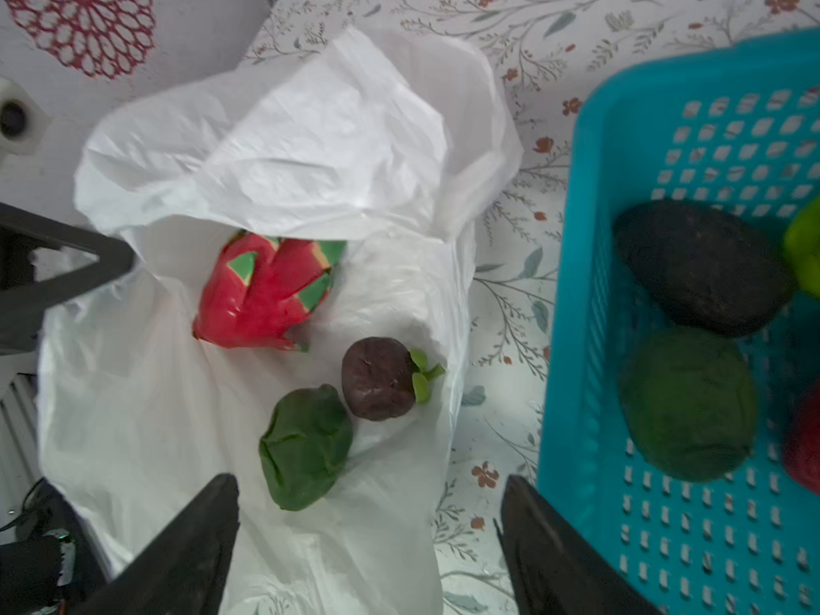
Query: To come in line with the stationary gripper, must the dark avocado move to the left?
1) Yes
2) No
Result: 1
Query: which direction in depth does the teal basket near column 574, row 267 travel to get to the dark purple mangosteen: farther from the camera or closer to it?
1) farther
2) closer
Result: 1
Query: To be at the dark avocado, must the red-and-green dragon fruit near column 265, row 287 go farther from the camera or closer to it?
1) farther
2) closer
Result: 2
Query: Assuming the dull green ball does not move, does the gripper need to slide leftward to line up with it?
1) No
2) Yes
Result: 1
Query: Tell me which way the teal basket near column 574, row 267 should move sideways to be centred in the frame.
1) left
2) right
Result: 1
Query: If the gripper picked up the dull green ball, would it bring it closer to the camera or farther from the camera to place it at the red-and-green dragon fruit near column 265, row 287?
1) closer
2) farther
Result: 2
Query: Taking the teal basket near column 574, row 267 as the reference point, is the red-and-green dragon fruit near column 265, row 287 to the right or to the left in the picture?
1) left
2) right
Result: 1
